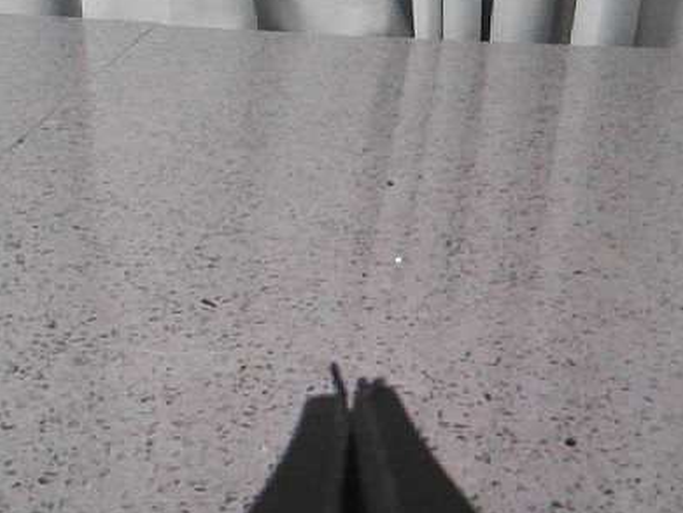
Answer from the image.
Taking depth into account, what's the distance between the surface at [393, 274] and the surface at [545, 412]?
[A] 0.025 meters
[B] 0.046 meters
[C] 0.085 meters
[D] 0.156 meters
C
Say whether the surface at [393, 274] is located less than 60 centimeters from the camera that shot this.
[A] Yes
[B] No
A
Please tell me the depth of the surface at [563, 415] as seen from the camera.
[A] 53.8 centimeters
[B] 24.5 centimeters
B
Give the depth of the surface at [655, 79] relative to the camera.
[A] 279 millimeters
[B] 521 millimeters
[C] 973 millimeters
B
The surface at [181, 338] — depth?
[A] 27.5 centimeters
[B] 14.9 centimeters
A
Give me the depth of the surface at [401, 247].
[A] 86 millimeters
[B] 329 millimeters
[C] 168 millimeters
B
